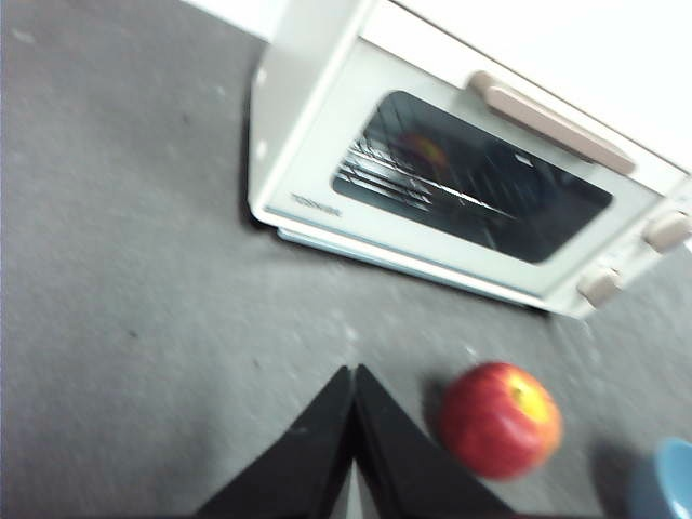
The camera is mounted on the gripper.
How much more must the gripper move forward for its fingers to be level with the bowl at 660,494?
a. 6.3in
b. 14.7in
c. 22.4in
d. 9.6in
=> a
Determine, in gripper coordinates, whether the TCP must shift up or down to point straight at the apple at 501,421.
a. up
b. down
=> b
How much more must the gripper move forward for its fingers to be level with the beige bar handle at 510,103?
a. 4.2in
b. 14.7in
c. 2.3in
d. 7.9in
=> d
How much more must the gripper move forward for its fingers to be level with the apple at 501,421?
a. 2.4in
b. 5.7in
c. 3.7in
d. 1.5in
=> b
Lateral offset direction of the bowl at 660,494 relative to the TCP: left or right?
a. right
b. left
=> a
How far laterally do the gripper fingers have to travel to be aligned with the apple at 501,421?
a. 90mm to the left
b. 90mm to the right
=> b
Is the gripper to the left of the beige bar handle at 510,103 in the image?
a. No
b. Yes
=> b
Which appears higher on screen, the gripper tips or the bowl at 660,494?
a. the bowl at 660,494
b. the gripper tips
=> b
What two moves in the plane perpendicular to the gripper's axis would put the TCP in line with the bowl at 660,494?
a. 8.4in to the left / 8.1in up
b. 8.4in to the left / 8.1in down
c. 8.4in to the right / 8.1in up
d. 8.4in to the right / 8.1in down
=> d
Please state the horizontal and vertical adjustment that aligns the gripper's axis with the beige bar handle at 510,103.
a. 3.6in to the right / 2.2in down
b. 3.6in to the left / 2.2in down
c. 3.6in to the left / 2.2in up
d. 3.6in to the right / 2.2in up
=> d
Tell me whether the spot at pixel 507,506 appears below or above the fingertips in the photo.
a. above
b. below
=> b
